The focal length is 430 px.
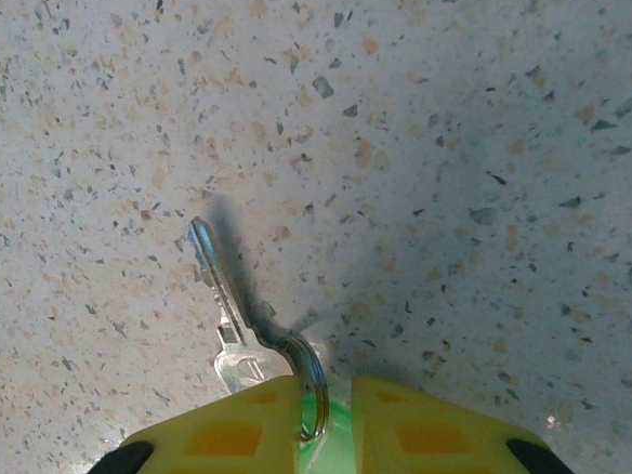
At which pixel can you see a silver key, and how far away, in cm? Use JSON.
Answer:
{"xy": [223, 301], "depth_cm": 10.7}

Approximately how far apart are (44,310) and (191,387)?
2.37 inches

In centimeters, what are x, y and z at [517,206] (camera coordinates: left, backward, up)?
(-3.6, -7.6, 0.6)

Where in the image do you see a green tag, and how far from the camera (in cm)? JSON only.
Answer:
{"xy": [334, 451], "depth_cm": 9.8}

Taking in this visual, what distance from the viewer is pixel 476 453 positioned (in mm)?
60

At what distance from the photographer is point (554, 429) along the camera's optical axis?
0.081 metres

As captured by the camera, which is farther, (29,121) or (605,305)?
(29,121)

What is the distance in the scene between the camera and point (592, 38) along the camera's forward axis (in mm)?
66

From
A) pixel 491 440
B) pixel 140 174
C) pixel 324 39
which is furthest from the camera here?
pixel 140 174

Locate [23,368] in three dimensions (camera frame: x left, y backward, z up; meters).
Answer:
(0.105, -0.151, -0.047)

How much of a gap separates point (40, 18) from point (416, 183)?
0.352 ft

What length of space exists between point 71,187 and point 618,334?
13.6cm

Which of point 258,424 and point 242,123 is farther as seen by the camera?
point 242,123

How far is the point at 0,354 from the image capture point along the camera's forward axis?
0.155 meters

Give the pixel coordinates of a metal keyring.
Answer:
[310,391]

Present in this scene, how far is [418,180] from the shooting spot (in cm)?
8.2

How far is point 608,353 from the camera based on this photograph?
7.5cm

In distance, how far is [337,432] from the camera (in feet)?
0.318

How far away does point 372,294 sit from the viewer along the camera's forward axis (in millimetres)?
91

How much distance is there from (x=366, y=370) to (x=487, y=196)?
0.152ft
